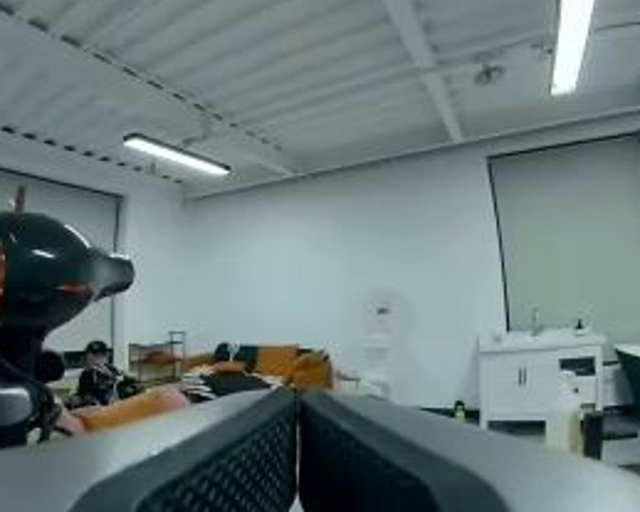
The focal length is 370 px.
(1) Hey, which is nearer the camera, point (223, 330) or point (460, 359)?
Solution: point (460, 359)
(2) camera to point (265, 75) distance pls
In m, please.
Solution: 2.26
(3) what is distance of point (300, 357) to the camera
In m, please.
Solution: 3.51
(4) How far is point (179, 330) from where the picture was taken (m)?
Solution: 4.50
